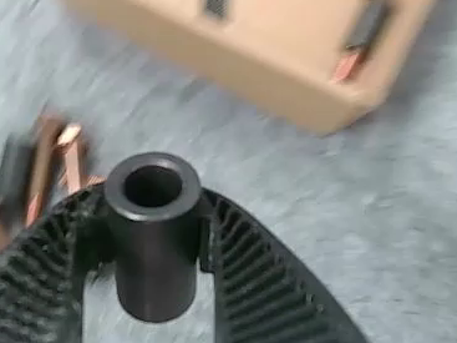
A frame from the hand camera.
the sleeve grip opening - 2.0 centimetres
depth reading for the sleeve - 12.2 centimetres
